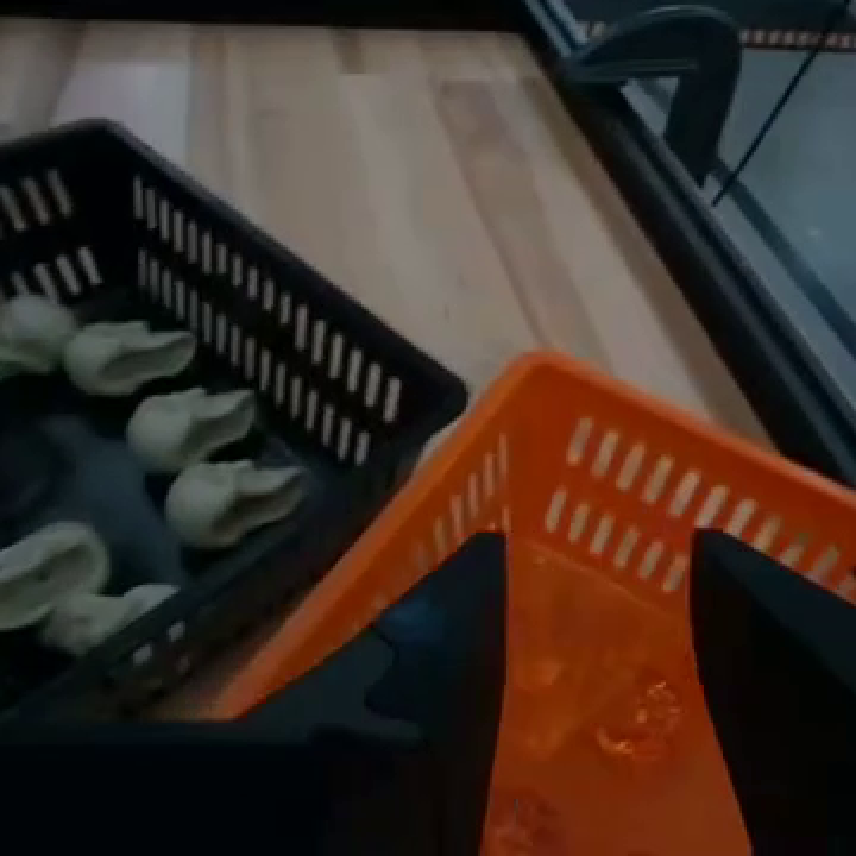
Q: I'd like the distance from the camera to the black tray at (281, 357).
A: 214 mm
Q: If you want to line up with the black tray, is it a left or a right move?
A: left
